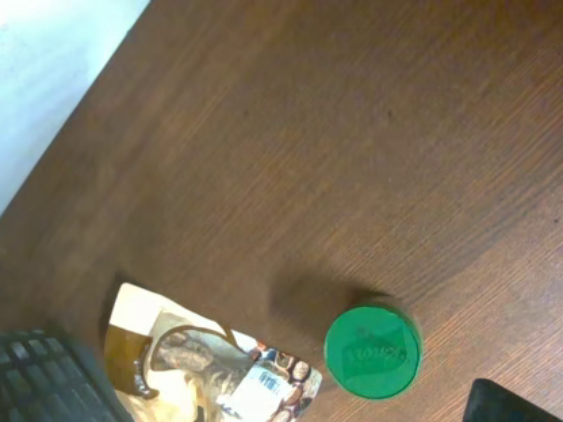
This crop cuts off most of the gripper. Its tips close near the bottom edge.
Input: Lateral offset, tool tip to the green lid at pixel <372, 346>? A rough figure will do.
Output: right 9 centimetres
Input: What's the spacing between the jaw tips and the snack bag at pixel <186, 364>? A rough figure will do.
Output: 34 centimetres
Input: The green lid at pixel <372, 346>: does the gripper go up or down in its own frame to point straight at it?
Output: down
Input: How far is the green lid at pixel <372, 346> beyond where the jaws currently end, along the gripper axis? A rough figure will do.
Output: 18 centimetres
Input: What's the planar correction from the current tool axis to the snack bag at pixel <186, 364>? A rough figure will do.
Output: left 5 centimetres, down 21 centimetres
